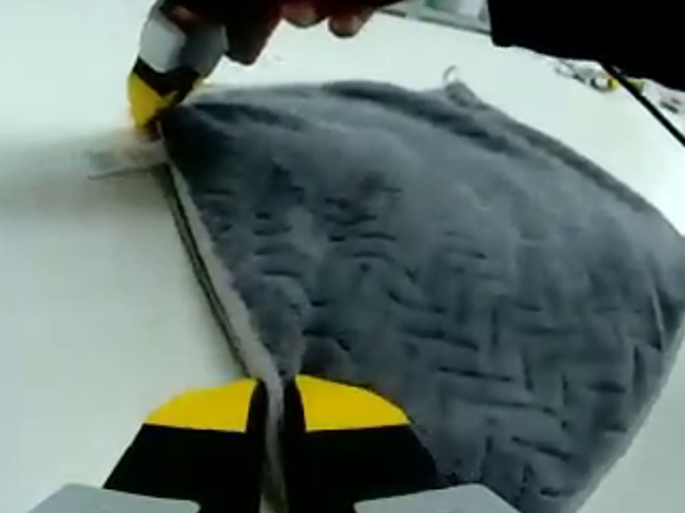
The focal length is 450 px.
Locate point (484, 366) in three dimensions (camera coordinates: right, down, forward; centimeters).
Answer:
(5.1, 4.0, 15.4)

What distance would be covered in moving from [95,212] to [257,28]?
0.433ft

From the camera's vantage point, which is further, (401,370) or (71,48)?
(71,48)

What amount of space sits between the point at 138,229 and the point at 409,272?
0.119 metres

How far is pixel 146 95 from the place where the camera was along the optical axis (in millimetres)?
230

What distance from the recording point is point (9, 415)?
102 millimetres

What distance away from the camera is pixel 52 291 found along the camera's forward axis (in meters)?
0.145

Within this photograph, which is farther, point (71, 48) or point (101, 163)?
point (71, 48)

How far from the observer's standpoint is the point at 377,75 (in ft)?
1.692

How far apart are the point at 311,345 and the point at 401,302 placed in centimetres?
4.2

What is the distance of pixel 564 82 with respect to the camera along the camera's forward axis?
0.961 m

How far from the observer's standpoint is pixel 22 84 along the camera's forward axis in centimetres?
28.4

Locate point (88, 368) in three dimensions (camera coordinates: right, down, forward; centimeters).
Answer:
(-7.9, 3.9, 12.6)

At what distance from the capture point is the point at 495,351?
16.1cm

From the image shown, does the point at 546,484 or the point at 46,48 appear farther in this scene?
the point at 46,48

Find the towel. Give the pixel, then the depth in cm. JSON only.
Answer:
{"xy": [433, 278], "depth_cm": 18.4}

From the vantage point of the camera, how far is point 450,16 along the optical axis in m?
3.031

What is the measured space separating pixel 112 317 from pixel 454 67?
0.698 m
